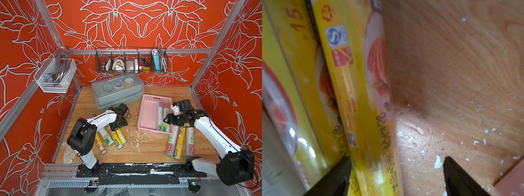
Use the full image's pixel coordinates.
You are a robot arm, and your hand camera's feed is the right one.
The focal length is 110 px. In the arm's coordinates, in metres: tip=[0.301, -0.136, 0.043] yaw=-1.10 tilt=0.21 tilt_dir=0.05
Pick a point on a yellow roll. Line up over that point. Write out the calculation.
Yellow roll: at (364, 122)
Spot straight below the gripper: (395, 161)
Gap right in the image ≈ -0.022 m
Gap up in the image ≈ 0.039 m
Image right, in the arm's axes = (cos(yaw), sin(yaw)) = (cos(-1.10), sin(-1.10)) = (0.454, -0.891)
Image up, in the arm's axes = (-sin(yaw), cos(yaw)) = (0.891, 0.454)
Move = gap right × image right + gap up × image up = -0.022 × (0.454, -0.891) + 0.039 × (0.891, 0.454) = (0.025, 0.037) m
Goal = tip + move = (0.301, -0.136) + (0.025, 0.037) = (0.326, -0.099) m
Length of the move = √(0.025² + 0.037²) = 0.045 m
Lined up before the move (within 0.02 m)? 0.045 ≥ 0.02, so no
